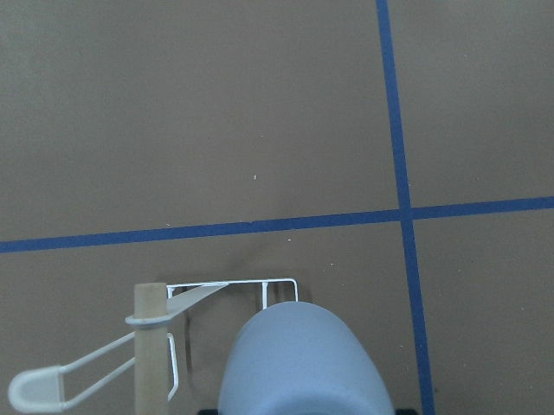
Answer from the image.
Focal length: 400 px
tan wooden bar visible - True.
